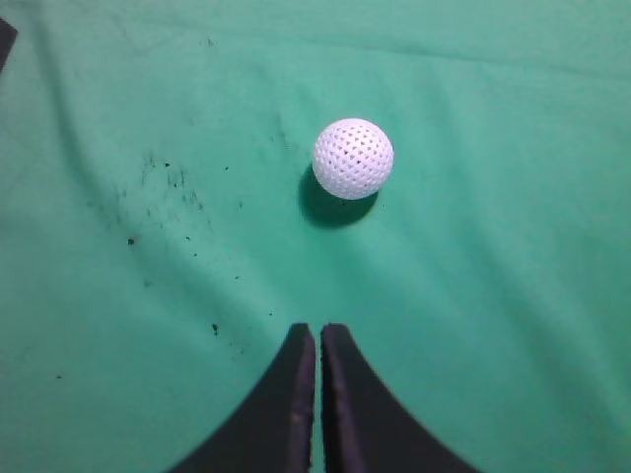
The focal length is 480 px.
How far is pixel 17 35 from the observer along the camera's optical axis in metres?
0.293

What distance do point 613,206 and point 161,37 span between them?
0.265m

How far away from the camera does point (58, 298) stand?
0.879 ft

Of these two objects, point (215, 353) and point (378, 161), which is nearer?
point (378, 161)

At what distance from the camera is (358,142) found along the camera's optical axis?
0.227 m

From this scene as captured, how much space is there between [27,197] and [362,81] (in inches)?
7.89

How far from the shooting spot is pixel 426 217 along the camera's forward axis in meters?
0.257

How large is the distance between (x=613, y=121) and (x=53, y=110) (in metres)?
0.310

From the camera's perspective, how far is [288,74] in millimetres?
275

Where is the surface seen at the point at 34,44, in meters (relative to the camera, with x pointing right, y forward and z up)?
(-0.170, 0.292, 0.104)

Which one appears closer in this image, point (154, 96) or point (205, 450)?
point (205, 450)

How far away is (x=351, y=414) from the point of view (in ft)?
0.257

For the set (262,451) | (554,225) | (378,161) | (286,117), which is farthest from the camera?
(286,117)

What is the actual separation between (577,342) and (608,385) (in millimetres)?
24

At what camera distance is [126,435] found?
255 mm

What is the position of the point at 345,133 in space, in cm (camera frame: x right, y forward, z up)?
(1.3, 23.0, 4.0)

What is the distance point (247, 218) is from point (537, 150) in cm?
15.8

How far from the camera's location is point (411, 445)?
0.228 feet

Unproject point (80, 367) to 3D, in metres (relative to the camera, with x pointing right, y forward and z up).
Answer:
(-0.128, 0.262, -0.080)

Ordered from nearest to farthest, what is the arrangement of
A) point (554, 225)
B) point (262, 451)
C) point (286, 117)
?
point (262, 451), point (554, 225), point (286, 117)

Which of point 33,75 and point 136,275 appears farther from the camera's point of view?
point 33,75

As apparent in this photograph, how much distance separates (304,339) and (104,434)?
20.4 centimetres

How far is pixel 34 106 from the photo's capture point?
0.937ft
